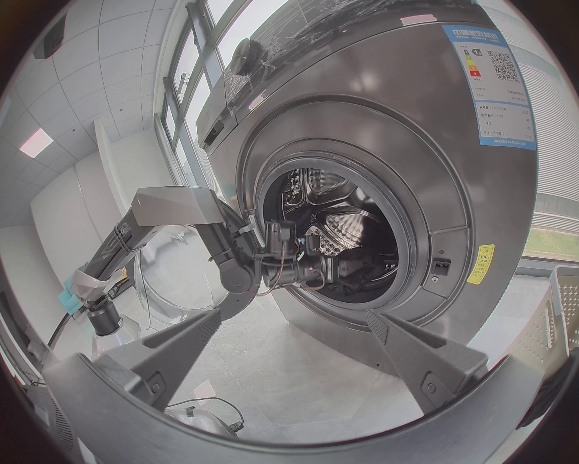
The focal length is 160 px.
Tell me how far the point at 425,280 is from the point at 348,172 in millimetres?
174

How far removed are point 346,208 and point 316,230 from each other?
157 millimetres

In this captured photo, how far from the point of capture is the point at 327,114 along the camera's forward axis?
147mm

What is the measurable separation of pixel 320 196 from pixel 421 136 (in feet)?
1.573

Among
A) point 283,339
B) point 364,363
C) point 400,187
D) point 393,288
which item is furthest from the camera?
point 283,339

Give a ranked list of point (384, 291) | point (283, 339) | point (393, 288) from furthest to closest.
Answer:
point (283, 339)
point (384, 291)
point (393, 288)

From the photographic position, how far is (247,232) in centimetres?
39.6

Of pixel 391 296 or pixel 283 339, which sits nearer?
pixel 391 296

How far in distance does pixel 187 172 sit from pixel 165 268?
136.53 inches

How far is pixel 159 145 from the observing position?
282.3cm

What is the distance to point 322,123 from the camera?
15.8cm

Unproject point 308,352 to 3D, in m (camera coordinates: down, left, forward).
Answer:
(0.457, -0.071, 0.504)

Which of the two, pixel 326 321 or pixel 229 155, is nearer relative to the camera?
pixel 229 155

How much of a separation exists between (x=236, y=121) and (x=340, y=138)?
7.61 inches

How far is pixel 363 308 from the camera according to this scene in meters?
0.273

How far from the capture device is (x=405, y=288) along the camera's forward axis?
18.9 cm

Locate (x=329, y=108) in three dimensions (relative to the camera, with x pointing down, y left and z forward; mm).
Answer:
(-134, -43, 142)

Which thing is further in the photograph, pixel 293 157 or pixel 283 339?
pixel 283 339

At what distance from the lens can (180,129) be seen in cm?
200.3

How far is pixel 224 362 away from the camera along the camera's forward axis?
53.2 centimetres

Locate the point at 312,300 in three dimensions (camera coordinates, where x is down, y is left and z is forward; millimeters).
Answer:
(182, -59, 391)

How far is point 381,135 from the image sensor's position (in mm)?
125

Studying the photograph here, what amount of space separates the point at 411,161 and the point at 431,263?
0.406 ft
